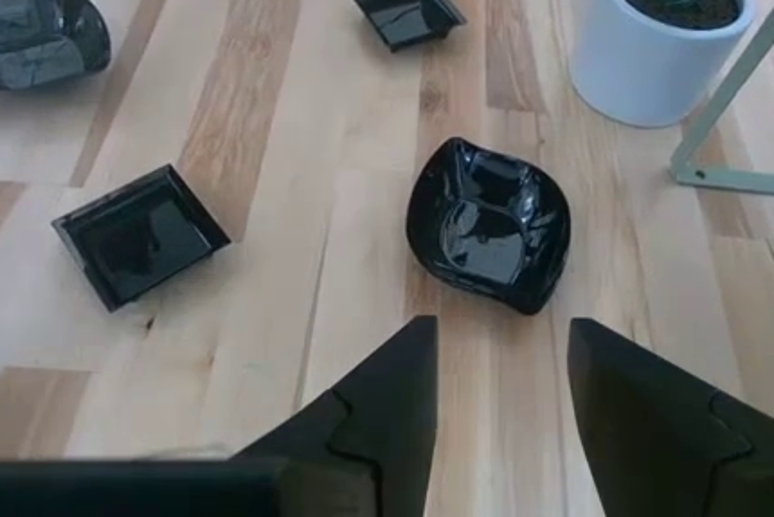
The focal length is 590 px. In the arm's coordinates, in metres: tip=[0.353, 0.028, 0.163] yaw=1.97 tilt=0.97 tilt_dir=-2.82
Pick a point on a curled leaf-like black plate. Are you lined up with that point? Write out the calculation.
Curled leaf-like black plate: at (490, 220)
Spot straight below the gripper: (427, 514)
Offset right in the image ≈ 0.027 m
Offset up in the image ≈ 0.139 m
Image right, in the arm's axes = (cos(yaw), sin(yaw)) = (cos(1.97), sin(1.97)) = (-0.389, 0.921)
Image up, in the arm's axes = (-sin(yaw), cos(yaw)) = (-0.921, -0.389)
Move = offset right × image right + offset up × image up = 0.027 × (-0.389, 0.921) + 0.139 × (-0.921, -0.389) = (-0.139, -0.029) m
Goal = tip + move = (0.353, 0.028) + (-0.139, -0.029) = (0.214, -0.001) m
Length of the move = √((-0.139)² + (-0.029)²) = 0.142 m
Lined up (within 0.02 m)? 0.142 ≥ 0.02, so no
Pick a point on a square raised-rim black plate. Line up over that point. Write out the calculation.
Square raised-rim black plate: at (143, 231)
Spot straight below the gripper: (427, 514)
Offset right in the image ≈ -0.149 m
Offset up in the image ≈ 0.125 m
Image right, in the arm's axes = (cos(yaw), sin(yaw)) = (cos(1.97), sin(1.97)) = (-0.389, 0.921)
Image up, in the arm's axes = (-sin(yaw), cos(yaw)) = (-0.921, -0.389)
Move = offset right × image right + offset up × image up = -0.149 × (-0.389, 0.921) + 0.125 × (-0.921, -0.389) = (-0.057, -0.186) m
Goal = tip + move = (0.353, 0.028) + (-0.057, -0.186) = (0.296, -0.158) m
Length of the move = √((-0.057)² + (-0.186)²) = 0.195 m
Lined up already (within 0.02 m)? 0.195 ≥ 0.02, so no
